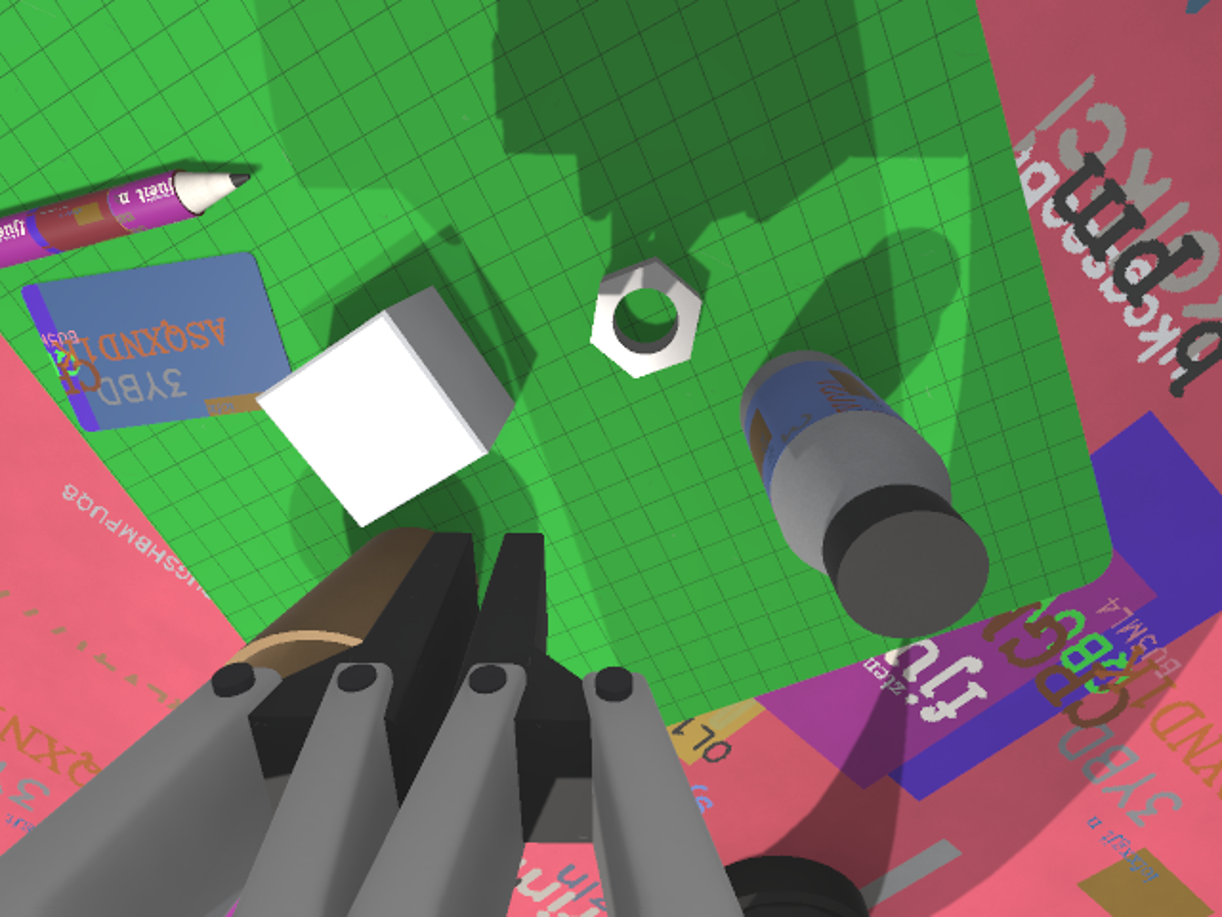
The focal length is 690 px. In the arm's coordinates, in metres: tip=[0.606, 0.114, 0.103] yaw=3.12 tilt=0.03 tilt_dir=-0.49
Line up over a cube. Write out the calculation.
Cube: at (392, 407)
Spot straight below the gripper: (566, 386)
Offset right in the image: about -0.044 m
Offset up in the image: about 0.008 m (measured parallel to the ground, though from here the point appears below the landing spot)
Image right, in the arm's axes = (cos(yaw), sin(yaw)) = (cos(3.12), sin(3.12)) = (-1.000, 0.022)
Image up, in the arm's axes = (-sin(yaw), cos(yaw)) = (-0.022, -1.000)
Move = offset right * image right + offset up * image up = -0.044 * (-1.000, 0.022) + 0.008 * (-0.022, -1.000) = (0.044, -0.009) m
Target = tip + move = (0.606, 0.114) + (0.044, -0.009) = (0.650, 0.105) m
Length of the move = sqrt(0.044^2 + (-0.009)^2) = 0.045 m
Lined up to begin with (within 0.02 m)? 0.045 >= 0.02, so no
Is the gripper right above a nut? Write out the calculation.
Nut: at (667, 344)
Spot straight below the gripper: (566, 386)
Offset right in the image: about 0.035 m
Offset up in the image: about 0.019 m
Image right, in the arm's axes = (cos(yaw), sin(yaw)) = (cos(3.12), sin(3.12)) = (-1.000, 0.022)
Image up, in the arm's axes = (-sin(yaw), cos(yaw)) = (-0.022, -1.000)
Move = offset right * image right + offset up * image up = 0.035 * (-1.000, 0.022) + 0.019 * (-0.022, -1.000) = (-0.035, -0.018) m
Target = tip + move = (0.606, 0.114) + (-0.035, -0.018) = (0.571, 0.096) m
Length of the move = sqrt((-0.035)^2 + (-0.018)^2) = 0.039 m
Lined up (within 0.02 m)? 0.039 >= 0.02, so no
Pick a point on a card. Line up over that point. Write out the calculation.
Card: at (161, 341)
Spot straight below the gripper: (566, 386)
Offset right in the image: about -0.142 m
Offset up in the image: about 0.015 m
Image right, in the arm's axes = (cos(yaw), sin(yaw)) = (cos(3.12), sin(3.12)) = (-1.000, 0.022)
Image up, in the arm's axes = (-sin(yaw), cos(yaw)) = (-0.022, -1.000)
Move = offset right * image right + offset up * image up = -0.142 * (-1.000, 0.022) + 0.015 * (-0.022, -1.000) = (0.142, -0.018) m
Target = tip + move = (0.606, 0.114) + (0.142, -0.018) = (0.748, 0.096) m
Length of the move = sqrt(0.142^2 + (-0.018)^2) = 0.143 m
Lined up to begin with (within 0.02 m)? 0.143 >= 0.02, so no
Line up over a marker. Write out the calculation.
Marker: at (111, 213)
Spot straight below the gripper: (566, 386)
Offset right in the image: about -0.138 m
Offset up in the image: about 0.058 m
Image right, in the arm's axes = (cos(yaw), sin(yaw)) = (cos(3.12), sin(3.12)) = (-1.000, 0.022)
Image up, in the arm's axes = (-sin(yaw), cos(yaw)) = (-0.022, -1.000)
Move = offset right * image right + offset up * image up = -0.138 * (-1.000, 0.022) + 0.058 * (-0.022, -1.000) = (0.137, -0.061) m
Target = tip + move = (0.606, 0.114) + (0.137, -0.061) = (0.743, 0.053) m
Length of the move = sqrt(0.137^2 + (-0.061)^2) = 0.150 m
Lined up to begin with (within 0.02 m)? 0.150 >= 0.02, so no
